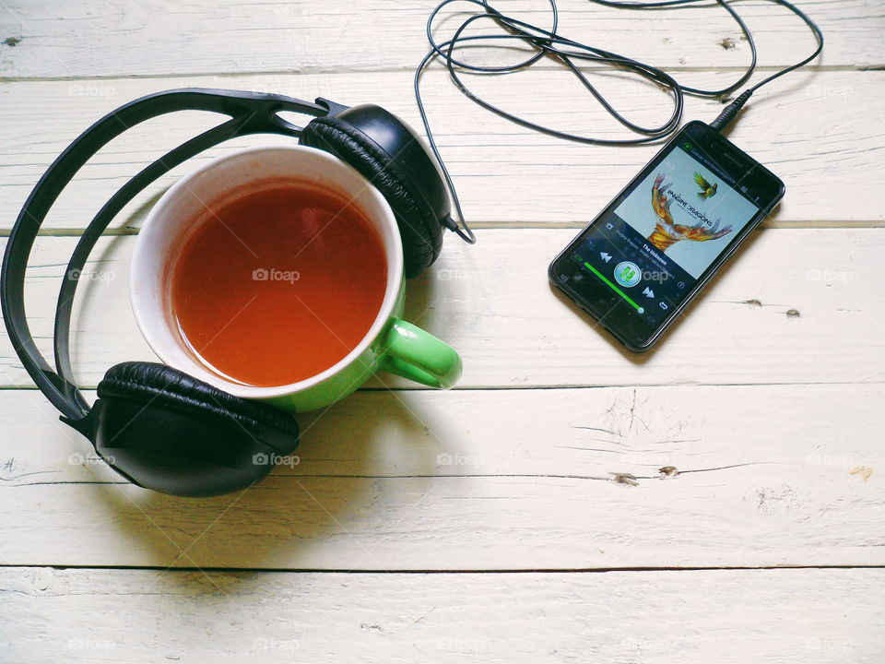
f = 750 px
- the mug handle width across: 2.1 centimetres
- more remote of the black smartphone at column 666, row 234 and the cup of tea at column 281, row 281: the black smartphone
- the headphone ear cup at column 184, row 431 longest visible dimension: 8.5 centimetres
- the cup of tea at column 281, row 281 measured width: 11.7 centimetres
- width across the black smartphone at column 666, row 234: 6.9 centimetres
